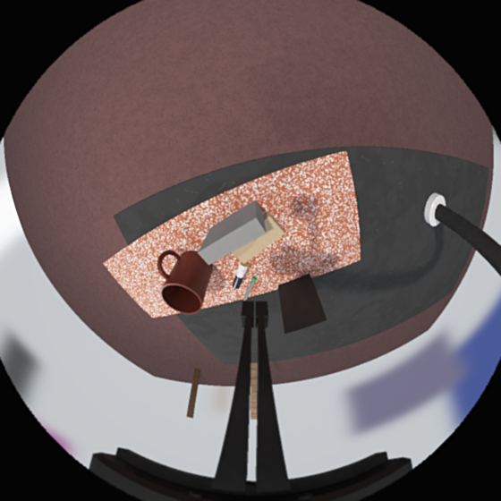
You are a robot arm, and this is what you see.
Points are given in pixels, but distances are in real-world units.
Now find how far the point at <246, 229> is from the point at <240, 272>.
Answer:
about 14.7 cm
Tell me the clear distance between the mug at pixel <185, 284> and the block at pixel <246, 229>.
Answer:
about 5.2 cm
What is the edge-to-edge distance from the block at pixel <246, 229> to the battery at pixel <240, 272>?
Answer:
about 6.6 cm
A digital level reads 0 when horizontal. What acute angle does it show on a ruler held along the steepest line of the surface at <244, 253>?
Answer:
about 0°
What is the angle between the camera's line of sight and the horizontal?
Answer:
about 58°
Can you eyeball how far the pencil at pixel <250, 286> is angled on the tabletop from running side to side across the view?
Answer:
about 72°
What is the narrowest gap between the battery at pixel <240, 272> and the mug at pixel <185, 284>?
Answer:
about 5.0 cm
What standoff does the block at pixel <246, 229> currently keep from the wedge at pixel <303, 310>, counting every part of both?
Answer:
about 17.0 cm
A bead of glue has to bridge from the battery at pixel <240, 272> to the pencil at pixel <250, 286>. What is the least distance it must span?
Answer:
about 1.8 cm
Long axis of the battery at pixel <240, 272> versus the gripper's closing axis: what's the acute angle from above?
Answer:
about 72°
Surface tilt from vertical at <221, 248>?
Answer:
about 90°
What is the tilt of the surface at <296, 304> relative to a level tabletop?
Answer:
about 90°
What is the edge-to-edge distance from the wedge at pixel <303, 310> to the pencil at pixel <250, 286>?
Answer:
about 5.4 cm
